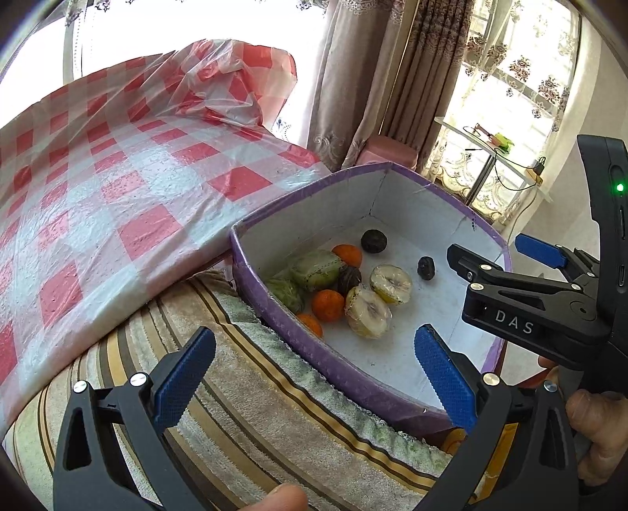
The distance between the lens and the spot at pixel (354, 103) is 92.1 cm.
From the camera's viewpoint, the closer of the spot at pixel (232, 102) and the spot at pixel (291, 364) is the spot at pixel (291, 364).
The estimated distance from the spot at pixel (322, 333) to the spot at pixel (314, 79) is 108.4 cm.
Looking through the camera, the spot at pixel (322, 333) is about 27.4 cm away.
